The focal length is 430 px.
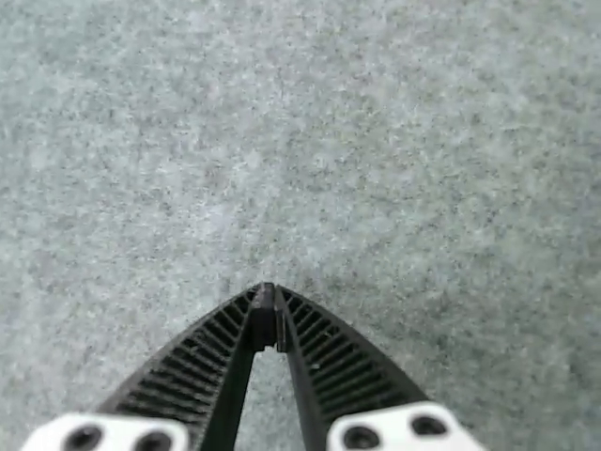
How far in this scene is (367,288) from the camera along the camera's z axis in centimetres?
13.4

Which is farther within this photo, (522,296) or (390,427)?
(522,296)

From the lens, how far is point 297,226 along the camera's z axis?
139 millimetres

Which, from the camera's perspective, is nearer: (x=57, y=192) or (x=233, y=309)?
(x=233, y=309)

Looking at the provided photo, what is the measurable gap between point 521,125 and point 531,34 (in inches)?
1.14

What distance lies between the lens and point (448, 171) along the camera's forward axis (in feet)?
0.437

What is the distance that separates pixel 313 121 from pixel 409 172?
3.5 cm

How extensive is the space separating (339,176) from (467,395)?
7.6 cm

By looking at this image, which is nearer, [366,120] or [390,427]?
[390,427]

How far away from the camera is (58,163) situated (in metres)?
0.156

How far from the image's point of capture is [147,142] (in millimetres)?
150

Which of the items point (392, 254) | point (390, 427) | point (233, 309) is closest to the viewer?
point (390, 427)

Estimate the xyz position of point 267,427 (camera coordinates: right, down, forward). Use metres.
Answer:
(-0.008, 0.065, 0.136)

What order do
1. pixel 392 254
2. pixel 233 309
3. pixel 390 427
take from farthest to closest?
pixel 392 254 > pixel 233 309 > pixel 390 427

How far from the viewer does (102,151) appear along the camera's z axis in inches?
6.01

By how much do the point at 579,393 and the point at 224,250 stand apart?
0.114 m

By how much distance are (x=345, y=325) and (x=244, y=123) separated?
78mm

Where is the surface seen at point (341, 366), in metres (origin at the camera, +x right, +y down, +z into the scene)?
(0.011, 0.031, 0.090)

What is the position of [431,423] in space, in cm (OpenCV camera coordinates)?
(2.4, 3.5, 7.4)

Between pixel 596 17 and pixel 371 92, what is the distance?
0.072 m

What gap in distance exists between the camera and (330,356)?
0.092m

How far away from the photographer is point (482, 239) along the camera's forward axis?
0.427 ft

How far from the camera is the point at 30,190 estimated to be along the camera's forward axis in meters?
0.157
